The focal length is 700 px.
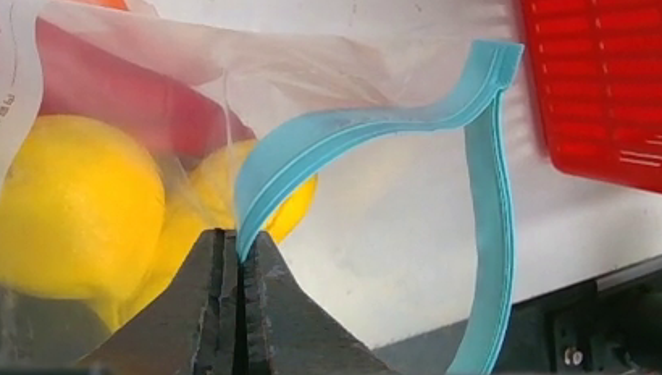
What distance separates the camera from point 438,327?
489 millimetres

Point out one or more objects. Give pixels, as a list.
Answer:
- zipper (485,185)

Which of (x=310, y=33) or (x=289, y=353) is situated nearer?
(x=289, y=353)

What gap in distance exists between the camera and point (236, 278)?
0.375ft

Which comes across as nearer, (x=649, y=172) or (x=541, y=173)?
(x=649, y=172)

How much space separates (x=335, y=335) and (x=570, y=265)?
50.5 cm

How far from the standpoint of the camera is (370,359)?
0.276 feet

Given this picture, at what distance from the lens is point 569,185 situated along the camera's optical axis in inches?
21.91

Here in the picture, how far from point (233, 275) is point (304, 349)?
0.033m

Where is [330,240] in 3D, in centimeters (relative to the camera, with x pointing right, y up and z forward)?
(-0.2, -3.2, 43.5)

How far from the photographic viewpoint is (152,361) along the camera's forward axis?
7.9cm

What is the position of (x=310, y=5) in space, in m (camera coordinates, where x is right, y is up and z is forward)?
(-0.013, 0.109, 0.417)

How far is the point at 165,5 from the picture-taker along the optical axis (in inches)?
14.37

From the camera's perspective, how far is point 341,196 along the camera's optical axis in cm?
43.7

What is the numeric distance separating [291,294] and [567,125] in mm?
427

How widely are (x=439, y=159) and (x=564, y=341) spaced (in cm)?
18.3

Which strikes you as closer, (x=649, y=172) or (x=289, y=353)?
(x=289, y=353)

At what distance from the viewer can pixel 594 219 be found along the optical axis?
22.65 inches
